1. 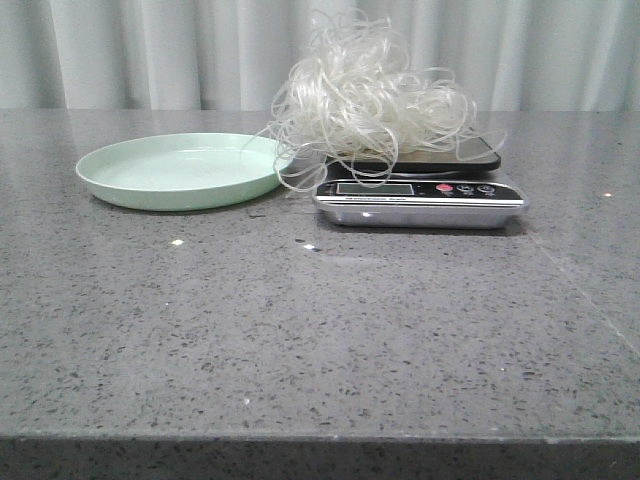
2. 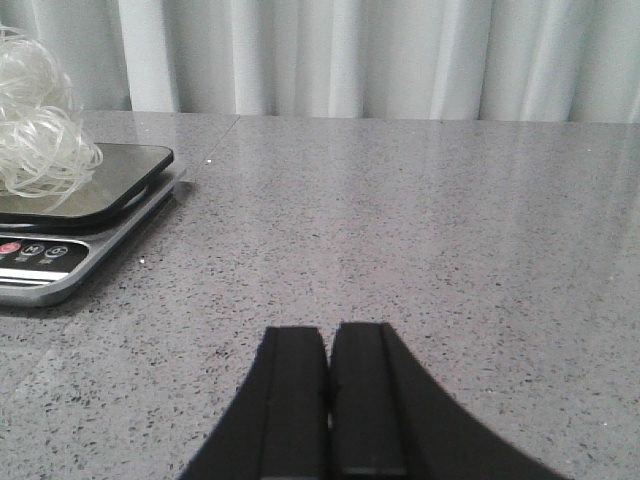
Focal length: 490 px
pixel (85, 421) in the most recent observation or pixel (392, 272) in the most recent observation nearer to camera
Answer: pixel (85, 421) in the most recent observation
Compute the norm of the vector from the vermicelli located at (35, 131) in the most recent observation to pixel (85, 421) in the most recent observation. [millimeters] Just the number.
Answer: 200
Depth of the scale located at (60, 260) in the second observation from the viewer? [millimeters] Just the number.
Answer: 284
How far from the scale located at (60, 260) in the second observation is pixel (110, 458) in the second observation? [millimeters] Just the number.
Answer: 133
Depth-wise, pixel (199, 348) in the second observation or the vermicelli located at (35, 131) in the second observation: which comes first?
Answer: pixel (199, 348) in the second observation
